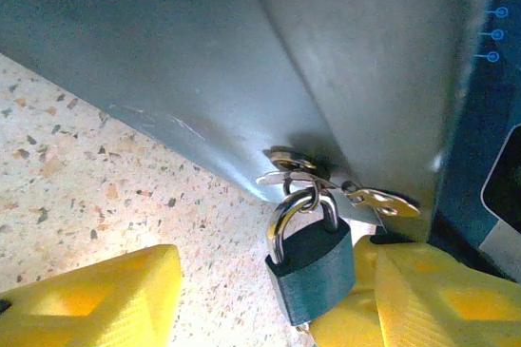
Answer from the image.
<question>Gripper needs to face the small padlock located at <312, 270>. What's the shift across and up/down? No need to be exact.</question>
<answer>right by 1cm, down by 0cm</answer>
